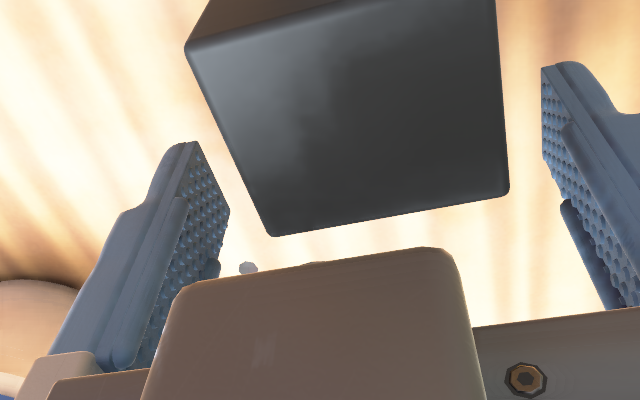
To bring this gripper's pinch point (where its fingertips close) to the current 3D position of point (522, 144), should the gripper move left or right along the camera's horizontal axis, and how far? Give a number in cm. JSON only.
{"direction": "right", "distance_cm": 5.5}

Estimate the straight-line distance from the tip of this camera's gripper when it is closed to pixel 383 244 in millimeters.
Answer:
70

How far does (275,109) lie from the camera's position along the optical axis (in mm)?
94

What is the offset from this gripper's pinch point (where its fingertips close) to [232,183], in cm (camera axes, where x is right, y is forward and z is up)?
(-4.6, 4.4, -0.9)

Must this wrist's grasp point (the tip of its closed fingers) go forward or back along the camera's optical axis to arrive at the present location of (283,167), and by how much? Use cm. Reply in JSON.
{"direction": "back", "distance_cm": 5.5}

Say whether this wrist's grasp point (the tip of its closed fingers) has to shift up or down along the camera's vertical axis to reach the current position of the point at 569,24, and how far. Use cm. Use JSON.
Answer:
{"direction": "up", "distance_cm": 3.6}

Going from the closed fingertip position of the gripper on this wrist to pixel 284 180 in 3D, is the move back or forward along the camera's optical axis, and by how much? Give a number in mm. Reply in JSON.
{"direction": "back", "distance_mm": 53}

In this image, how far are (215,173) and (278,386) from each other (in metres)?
0.157

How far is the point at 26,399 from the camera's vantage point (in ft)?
0.309

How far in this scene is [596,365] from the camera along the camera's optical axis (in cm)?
6.4

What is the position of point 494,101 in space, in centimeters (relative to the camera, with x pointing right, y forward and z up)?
(2.9, 9.1, 1.7)

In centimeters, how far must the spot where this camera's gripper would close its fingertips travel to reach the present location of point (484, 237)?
8.1

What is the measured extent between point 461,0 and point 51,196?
18.0 centimetres

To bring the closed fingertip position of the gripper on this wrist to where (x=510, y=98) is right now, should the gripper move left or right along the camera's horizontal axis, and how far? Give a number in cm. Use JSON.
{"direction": "right", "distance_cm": 4.7}

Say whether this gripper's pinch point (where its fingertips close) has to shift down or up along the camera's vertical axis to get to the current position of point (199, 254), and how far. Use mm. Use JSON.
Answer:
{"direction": "down", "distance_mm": 30}

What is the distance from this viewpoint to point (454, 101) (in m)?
0.092

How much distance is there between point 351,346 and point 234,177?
0.512ft

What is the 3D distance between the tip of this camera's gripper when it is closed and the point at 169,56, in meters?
0.069

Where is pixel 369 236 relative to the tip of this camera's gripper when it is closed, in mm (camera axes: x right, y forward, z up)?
(6, 58, -30)

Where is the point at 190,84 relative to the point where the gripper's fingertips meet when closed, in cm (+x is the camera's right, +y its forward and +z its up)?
(-5.6, 1.9, 2.2)
